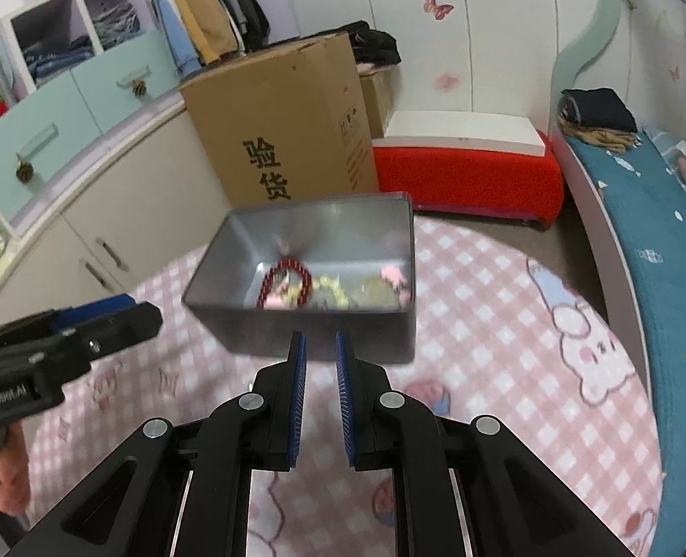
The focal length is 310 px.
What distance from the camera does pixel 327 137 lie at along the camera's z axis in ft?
2.411

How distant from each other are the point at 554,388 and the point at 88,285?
877mm

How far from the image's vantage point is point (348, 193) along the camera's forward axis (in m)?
0.884

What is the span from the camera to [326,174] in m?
0.832

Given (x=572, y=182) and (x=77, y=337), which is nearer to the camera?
(x=77, y=337)

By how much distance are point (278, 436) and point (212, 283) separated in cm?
16.6

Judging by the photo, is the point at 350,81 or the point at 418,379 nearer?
the point at 418,379

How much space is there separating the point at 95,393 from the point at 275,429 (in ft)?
0.910

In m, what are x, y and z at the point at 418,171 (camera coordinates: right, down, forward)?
(0.298, -0.409, 1.118)

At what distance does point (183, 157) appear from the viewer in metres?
0.808

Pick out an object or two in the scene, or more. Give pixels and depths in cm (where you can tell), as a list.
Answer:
- red bead bracelet [285,281]
- red bench [467,172]: 105.5 cm
- tall cardboard box [288,127]: 73.1 cm
- silver metal tin [323,341]: 18.3 cm

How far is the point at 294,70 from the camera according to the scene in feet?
1.933

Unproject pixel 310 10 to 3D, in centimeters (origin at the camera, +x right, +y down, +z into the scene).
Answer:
(-11.1, -117.0, 96.7)

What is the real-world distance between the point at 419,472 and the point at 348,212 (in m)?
0.190

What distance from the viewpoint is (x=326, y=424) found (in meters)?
0.181

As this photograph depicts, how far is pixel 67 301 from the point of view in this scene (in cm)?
52.0

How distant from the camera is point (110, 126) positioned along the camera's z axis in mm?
618
